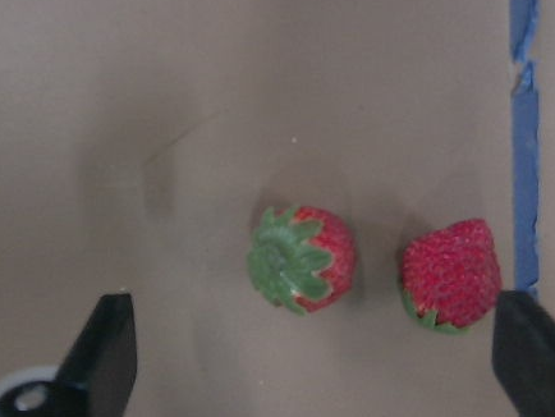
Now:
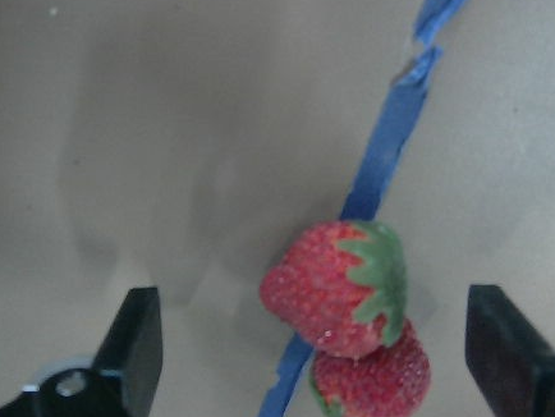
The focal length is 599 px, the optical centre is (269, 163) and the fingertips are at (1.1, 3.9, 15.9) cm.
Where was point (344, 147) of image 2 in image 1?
[497, 149]
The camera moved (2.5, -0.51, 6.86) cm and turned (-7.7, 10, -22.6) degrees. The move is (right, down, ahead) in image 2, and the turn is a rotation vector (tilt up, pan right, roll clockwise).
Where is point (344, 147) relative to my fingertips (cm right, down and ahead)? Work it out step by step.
Match in image 1: (497, 149)
Lens distortion: small
With the camera's turn undone = (497, 149) rotated by (7.7, -10, 22.6) degrees = (390, 138)
Disparity in x = 390 - 344 = 46 px
Pixels from centre = 390 - 269 = 121 px
Depth = (focal length * move right - pixels from centre * move ahead) / disparity = (599 * 2.5 - 121 * 6.86) / 46 = (1497.5 - 830.06) / 46 = 667.44 / 46 = 14.5 cm
Right of the camera = (x - centre x) * depth / focal length = (344 - 269) * 14.5 / 599 = 1.8 cm
Down from the camera = (y - centre y) * depth / focal length = (147 - 163) * 14.5 / 599 = -0.4 cm
From the fingertips = (right, down, depth) - fingertips = (1.8, -0.4, 14.5) - (1.1, 3.9, 15.9) = (0.7, -4.3, -1.4) cm
Between the fingers? no
